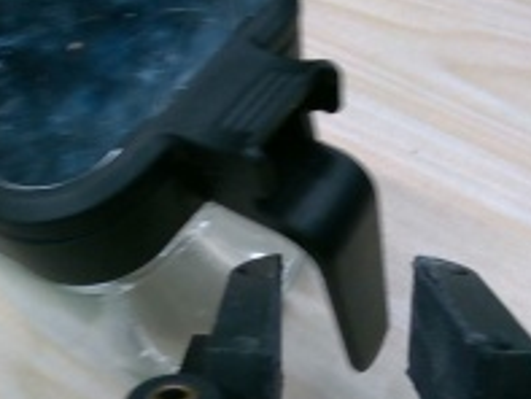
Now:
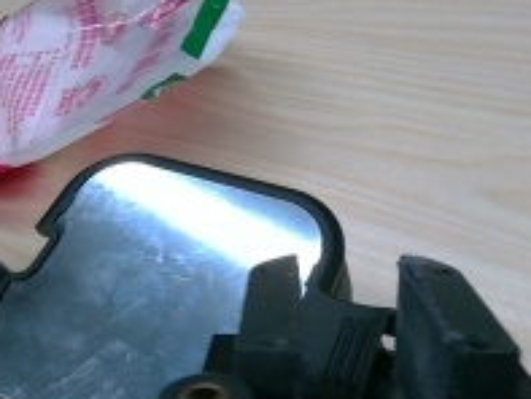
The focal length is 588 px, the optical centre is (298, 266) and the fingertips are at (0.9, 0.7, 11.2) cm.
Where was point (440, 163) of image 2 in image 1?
[403, 28]
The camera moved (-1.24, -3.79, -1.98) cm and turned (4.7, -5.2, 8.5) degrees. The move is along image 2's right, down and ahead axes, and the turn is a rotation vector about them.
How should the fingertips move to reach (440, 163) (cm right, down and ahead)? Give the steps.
In image 1: (403, 28)
Lens distortion: small
With the camera's turn undone = (403, 28) rotated by (-4.7, 5.2, -8.5) degrees = (422, 62)
Shift in y = 62 - 163 = -101 px
Pixels from centre = 62 - 266 = -204 px
Depth = (focal length * move down - pixels from centre * move ahead) / shift = (588 * (-3.79) - (-204) * (-1.98)) / (-101) = (-2228.52 - 403.92) / (-101) = -2632.44 / (-101) = 26.1 cm
Right of the camera = (x - centre x) * depth / focal length = (440 - 298) * 26.1 / 588 = 6.3 cm
Down from the camera = (y - centre y) * depth / focal length = (163 - 266) * 26.1 / 588 = -4.6 cm
From the fingertips = (right, down, depth) - fingertips = (6.3, -4.6, 26.1) - (0.9, 0.7, 11.2) = (5.4, -5.3, 14.9) cm
If I closed now, would that point be between the fingertips? no
